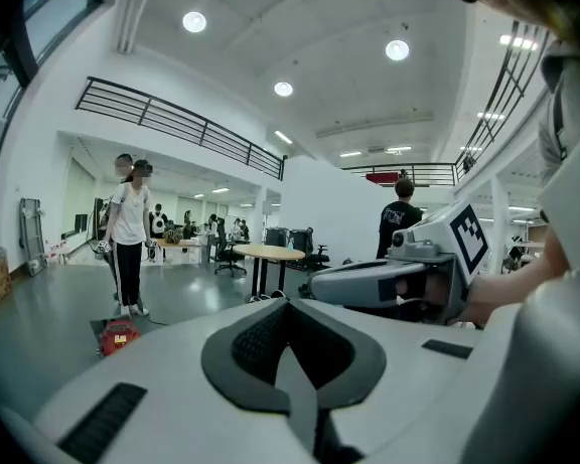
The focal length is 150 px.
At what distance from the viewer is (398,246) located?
15.6cm

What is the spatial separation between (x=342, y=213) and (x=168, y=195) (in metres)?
6.359

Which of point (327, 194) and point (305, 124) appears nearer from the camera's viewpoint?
point (327, 194)

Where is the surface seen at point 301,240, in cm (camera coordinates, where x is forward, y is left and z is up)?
(400.4, -30.5, -21.3)

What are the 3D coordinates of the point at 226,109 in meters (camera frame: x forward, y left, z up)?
(3.412, 1.818, 3.501)

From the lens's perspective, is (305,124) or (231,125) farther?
(305,124)

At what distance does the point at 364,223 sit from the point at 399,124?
14.820ft

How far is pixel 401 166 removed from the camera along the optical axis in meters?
4.413

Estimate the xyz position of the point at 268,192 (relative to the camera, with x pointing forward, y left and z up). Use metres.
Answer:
(5.138, 0.748, 1.360)

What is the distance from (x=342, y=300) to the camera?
0.113m

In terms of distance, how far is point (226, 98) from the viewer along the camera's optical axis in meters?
3.332

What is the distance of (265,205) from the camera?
4.262 meters

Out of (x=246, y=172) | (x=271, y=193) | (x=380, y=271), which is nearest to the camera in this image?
(x=380, y=271)

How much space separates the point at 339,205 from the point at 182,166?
420.3 centimetres

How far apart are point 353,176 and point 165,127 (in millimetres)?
4783

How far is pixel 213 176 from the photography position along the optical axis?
3.885 m

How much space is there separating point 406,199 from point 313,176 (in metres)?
3.197

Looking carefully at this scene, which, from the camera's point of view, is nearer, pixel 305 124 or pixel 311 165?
pixel 311 165

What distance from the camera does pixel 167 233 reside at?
298.0cm

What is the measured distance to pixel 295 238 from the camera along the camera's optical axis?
4.103 meters

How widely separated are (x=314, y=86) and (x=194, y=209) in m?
6.269

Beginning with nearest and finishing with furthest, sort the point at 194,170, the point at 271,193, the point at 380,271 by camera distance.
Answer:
the point at 380,271 < the point at 194,170 < the point at 271,193

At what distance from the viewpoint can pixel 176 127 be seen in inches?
99.97
